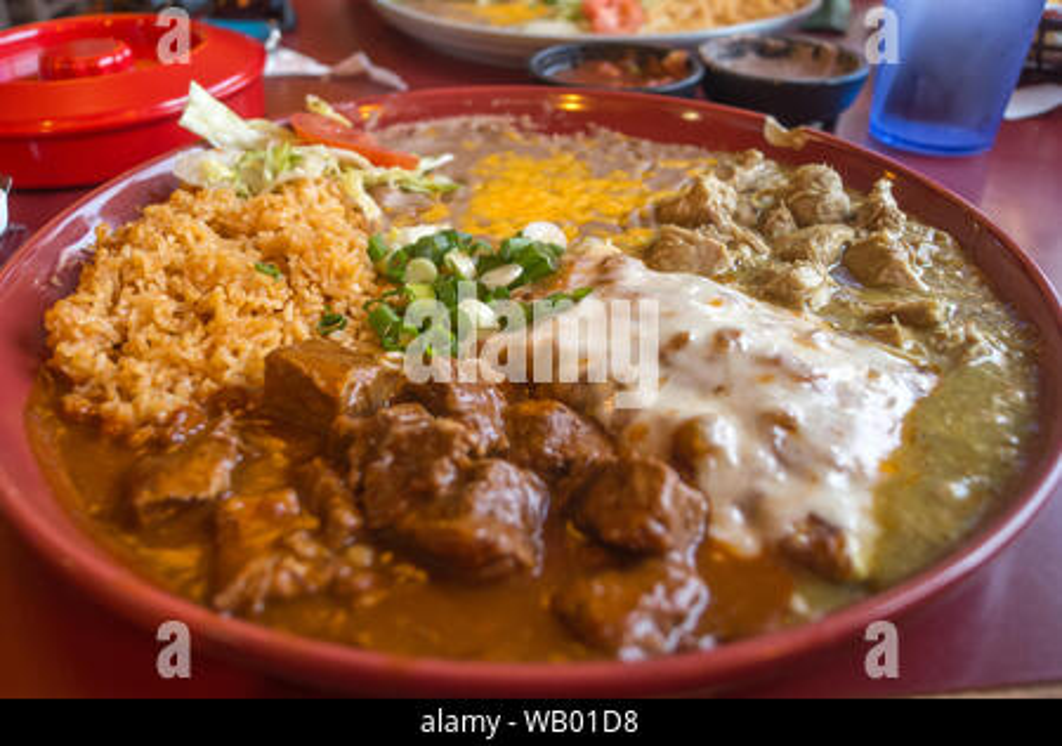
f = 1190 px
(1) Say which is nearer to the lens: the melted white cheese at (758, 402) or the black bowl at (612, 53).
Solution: The melted white cheese is closer to the camera.
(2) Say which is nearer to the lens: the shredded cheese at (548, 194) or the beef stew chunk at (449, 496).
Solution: The beef stew chunk is closer to the camera.
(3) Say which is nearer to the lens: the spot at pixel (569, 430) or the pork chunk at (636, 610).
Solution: The pork chunk at (636, 610) is closer to the camera.
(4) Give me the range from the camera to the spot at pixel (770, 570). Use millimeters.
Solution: Approximately 301 mm.
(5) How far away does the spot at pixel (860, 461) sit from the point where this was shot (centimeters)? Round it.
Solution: That's 32 cm.
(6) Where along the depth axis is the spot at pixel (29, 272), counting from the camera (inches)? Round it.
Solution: 15 in or so.
